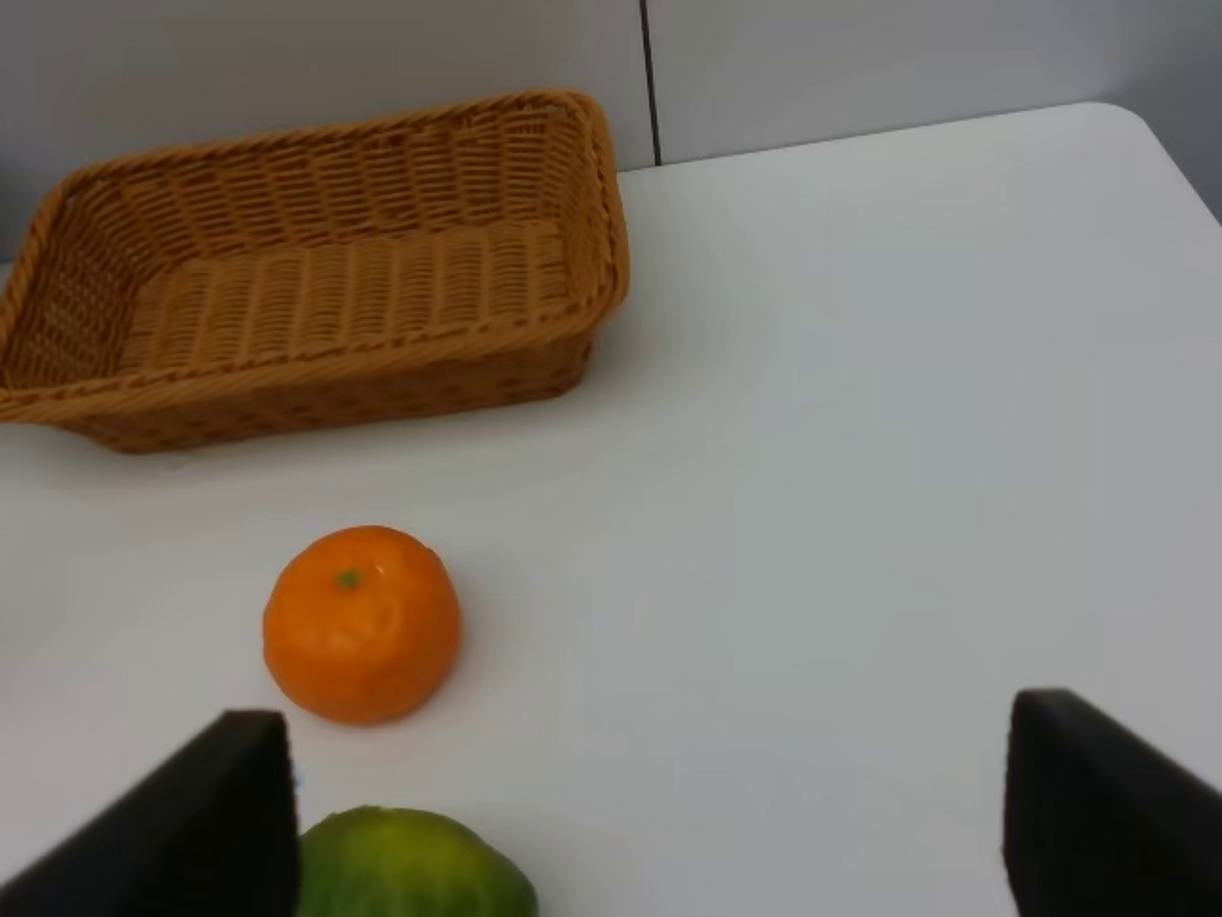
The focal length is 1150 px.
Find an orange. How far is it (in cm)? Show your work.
Pixel: (363, 619)
Opposite edges: (264, 624), (461, 624)
Size in the image = 461 − 264 = 197 px
Actual size ≈ 7.1 cm
Distance = focal length × actual size ÷ size in the image = 1150 × 7.1 ÷ 197 = 41.4 cm
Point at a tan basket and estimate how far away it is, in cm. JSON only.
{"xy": [426, 262], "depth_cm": 64.3}
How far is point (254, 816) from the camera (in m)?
0.108
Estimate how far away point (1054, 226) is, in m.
0.599
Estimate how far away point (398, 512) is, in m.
0.516
